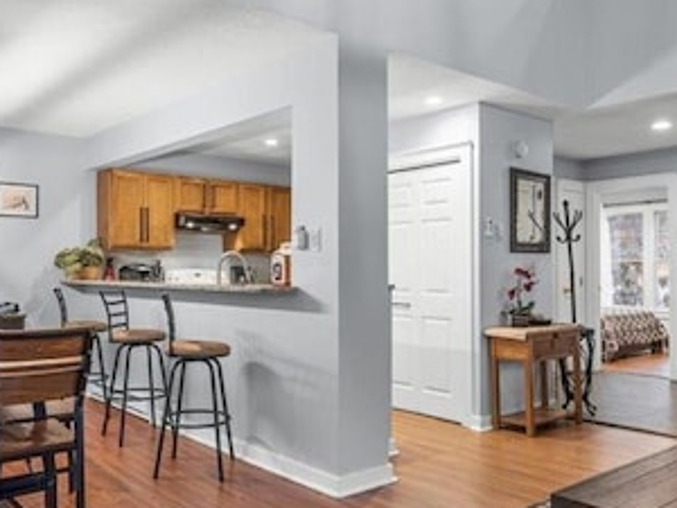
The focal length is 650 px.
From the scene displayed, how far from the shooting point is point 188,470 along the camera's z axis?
3790 mm

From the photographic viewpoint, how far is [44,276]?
6009 millimetres

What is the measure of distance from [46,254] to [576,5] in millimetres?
5116

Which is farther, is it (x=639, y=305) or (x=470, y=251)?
(x=639, y=305)

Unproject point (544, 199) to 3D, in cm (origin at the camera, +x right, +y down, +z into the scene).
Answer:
(169, -46, 561)

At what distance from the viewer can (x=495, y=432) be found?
4888 mm

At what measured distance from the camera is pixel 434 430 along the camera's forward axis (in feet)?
16.1

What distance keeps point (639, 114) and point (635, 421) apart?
2.46m

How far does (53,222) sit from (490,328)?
13.6ft

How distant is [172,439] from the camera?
14.4 ft

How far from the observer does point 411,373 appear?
5464mm

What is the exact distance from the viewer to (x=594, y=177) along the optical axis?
7.79 metres

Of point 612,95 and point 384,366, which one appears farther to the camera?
point 612,95

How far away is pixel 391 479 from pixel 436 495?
290 millimetres

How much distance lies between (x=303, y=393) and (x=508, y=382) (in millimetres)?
2126

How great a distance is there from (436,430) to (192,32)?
3.26 m

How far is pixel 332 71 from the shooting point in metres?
3.56

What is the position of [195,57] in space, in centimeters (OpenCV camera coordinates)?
(-90, -122, 393)

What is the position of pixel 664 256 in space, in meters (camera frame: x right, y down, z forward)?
(4.58, 0.02, 9.77)

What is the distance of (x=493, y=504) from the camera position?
134 inches

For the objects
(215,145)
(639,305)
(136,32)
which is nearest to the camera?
(136,32)

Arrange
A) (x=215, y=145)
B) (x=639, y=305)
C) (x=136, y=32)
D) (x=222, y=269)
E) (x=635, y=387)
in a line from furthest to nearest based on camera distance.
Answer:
(x=639, y=305) > (x=635, y=387) > (x=215, y=145) > (x=222, y=269) > (x=136, y=32)

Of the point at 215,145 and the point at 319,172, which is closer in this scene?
the point at 319,172
